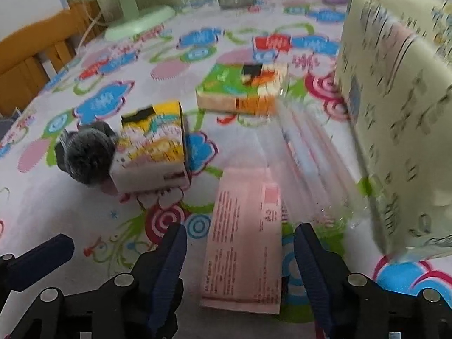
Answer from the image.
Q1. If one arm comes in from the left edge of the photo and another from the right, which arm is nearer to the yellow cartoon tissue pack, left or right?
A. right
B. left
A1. B.

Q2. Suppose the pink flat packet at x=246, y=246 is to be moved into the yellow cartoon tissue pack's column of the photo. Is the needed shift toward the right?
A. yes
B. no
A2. B.

